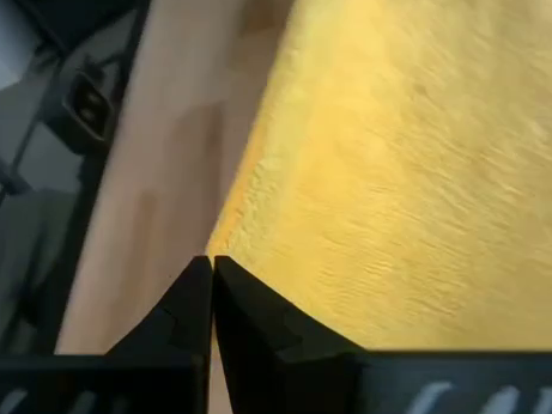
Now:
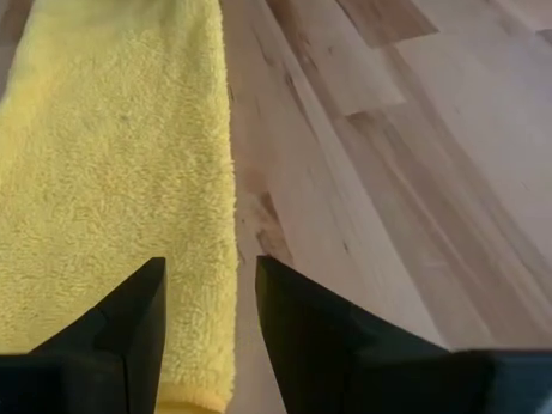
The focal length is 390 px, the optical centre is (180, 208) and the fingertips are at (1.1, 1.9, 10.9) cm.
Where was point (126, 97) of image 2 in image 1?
[419, 65]
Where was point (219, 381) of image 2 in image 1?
out of view
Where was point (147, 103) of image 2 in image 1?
[450, 68]
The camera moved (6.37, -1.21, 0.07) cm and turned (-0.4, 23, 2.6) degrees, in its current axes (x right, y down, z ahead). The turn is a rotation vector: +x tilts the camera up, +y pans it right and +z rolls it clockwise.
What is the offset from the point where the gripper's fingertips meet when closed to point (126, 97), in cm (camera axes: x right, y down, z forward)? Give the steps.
In image 1: (419, 65)
Lens distortion: small
Without the rotation = (419, 65) rotated by (0.4, -23, -2.6) degrees = (233, 76)
Parallax in x = 233 - 126 = 107 px
Pixels from centre = 233 - 180 = 53 px
Depth = (focal length · move right - pixels from centre · move ahead) / parallax = (390 · 6.37 - 53 · 0.07) / 107 = (2484.3 - 3.71) / 107 = 2480.59 / 107 = 23.2 cm
Right of the camera = (x - centre x) · depth / focal length = (126 - 180) · 23.2 / 390 = -3.2 cm
Down from the camera = (y - centre y) · depth / focal length = (97 - 208) · 23.2 / 390 = -6.6 cm
Offset = (right, down, depth) - fingertips = (-3.2, -6.6, 23.2) - (1.1, 1.9, 10.9) = (-4.3, -8.5, 12.3) cm
Between the fingers? no
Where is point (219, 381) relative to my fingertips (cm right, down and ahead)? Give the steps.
In image 1: out of view, so can't triangulate
Depth ≈ 13.7 cm
Right of the camera = (x - centre x) · depth / focal length = (219 - 180) · 13.7 / 390 = 1.4 cm
Down from the camera = (y - centre y) · depth / focal length = (381 - 208) · 13.7 / 390 = 6.1 cm
Offset = (right, down, depth) - fingertips = (1.4, 6.1, 13.7) - (1.1, 1.9, 10.9) = (0.3, 4.2, 2.8) cm
Between the fingers? no
